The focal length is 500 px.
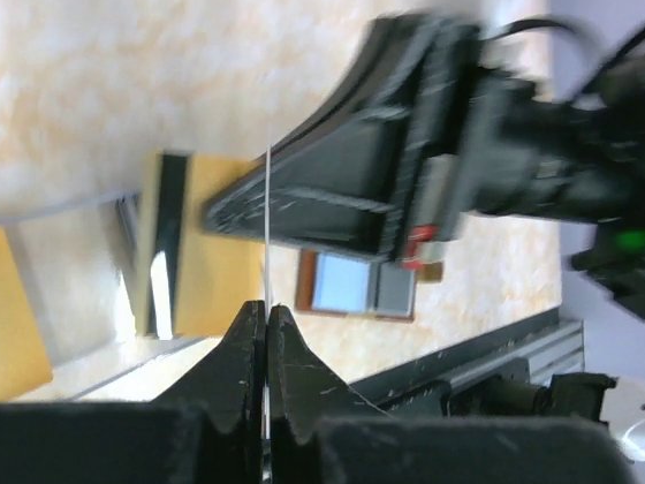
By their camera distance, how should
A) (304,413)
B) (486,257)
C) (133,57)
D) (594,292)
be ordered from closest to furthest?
(304,413), (133,57), (486,257), (594,292)

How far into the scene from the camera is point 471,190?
0.209 m

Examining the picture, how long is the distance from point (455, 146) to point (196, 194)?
10.7 centimetres

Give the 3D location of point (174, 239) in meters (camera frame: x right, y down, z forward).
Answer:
(-0.064, -0.001, 0.207)

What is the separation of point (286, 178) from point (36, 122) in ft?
0.558

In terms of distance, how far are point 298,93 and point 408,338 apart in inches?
10.59

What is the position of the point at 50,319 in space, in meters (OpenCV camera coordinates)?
(-0.161, 0.046, 0.275)

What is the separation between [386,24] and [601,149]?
0.107 metres

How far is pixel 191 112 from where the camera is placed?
34.9cm

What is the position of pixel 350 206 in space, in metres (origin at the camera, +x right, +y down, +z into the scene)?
(0.011, -0.015, 0.218)

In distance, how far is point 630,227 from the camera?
25.8 centimetres

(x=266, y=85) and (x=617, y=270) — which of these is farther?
(x=266, y=85)

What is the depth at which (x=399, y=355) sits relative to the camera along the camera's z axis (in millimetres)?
512

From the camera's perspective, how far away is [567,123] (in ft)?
0.763

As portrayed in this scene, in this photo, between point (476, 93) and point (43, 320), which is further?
point (43, 320)

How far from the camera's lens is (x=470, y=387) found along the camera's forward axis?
0.600m

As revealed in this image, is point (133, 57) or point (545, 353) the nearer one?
point (133, 57)

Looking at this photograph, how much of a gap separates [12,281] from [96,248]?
2.59 inches

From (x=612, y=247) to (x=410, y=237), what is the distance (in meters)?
0.118

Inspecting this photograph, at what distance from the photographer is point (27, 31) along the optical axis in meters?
0.271

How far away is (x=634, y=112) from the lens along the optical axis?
8.25 inches

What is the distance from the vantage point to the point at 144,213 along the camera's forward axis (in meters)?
0.202

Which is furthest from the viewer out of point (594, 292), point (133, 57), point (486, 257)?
point (594, 292)
